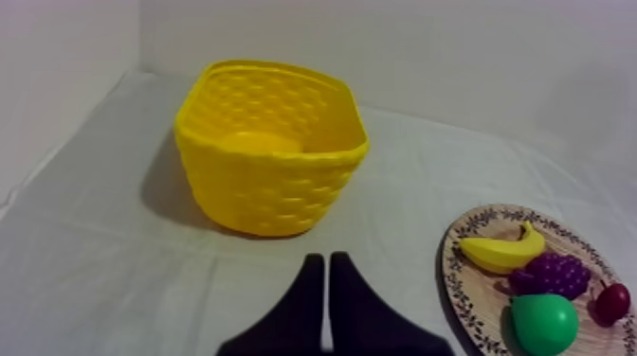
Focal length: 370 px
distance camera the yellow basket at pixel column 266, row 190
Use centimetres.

33.3 centimetres

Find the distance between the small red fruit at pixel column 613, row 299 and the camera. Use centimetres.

33.4 centimetres

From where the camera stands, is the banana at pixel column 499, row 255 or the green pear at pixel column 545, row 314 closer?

The green pear

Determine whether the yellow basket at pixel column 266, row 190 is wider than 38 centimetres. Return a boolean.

False

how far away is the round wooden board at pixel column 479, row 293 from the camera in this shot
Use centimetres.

36.6 centimetres

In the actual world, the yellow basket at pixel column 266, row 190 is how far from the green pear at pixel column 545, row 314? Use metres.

0.298 metres

